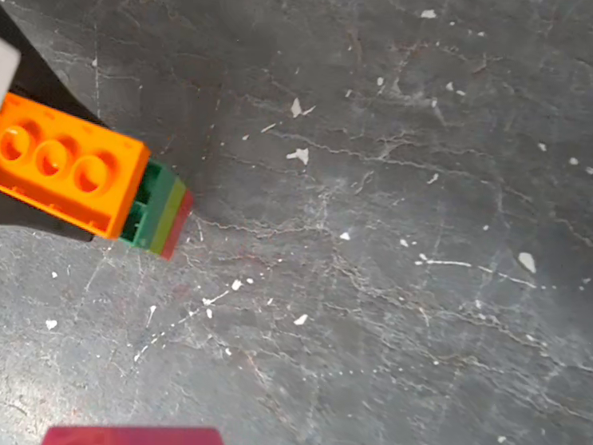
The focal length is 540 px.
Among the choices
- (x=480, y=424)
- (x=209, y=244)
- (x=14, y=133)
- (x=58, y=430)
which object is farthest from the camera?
(x=209, y=244)

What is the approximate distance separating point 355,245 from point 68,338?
0.166m

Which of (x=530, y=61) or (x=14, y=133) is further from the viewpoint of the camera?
(x=530, y=61)

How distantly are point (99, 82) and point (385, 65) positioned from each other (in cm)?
16.3

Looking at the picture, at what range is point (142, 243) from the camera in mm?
198

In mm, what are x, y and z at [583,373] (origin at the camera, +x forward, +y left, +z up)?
(275, -116, -61)

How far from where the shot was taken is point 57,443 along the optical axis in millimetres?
82

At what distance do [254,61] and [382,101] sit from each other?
71 mm

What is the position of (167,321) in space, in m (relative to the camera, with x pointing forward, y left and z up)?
(0.288, 0.072, -0.051)

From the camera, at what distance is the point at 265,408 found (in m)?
0.279

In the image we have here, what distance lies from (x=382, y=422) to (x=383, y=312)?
48 mm

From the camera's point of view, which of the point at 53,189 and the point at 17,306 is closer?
the point at 53,189

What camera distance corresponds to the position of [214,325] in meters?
0.287

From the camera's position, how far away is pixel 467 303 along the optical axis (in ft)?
0.925

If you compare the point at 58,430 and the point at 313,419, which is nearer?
the point at 58,430

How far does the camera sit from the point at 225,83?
308mm

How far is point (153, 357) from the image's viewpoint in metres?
0.285

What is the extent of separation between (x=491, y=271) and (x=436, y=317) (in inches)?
1.22

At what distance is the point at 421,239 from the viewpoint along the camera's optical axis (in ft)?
0.945

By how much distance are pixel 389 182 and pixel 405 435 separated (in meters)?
0.113

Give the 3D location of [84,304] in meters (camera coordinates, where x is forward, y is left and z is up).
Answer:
(0.293, 0.123, -0.045)

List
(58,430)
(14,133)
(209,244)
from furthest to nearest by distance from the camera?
(209,244), (14,133), (58,430)

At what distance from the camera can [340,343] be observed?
0.925 feet
